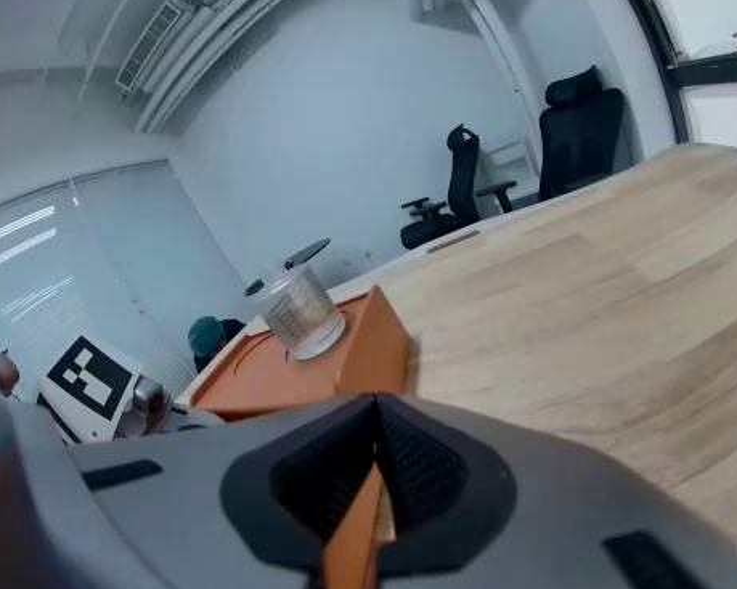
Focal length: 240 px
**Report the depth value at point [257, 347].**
0.33 metres

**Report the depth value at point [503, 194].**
1.11 metres

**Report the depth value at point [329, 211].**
2.12 metres

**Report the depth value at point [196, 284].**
2.04 metres

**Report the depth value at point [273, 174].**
2.03 metres

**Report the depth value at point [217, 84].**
1.68 metres

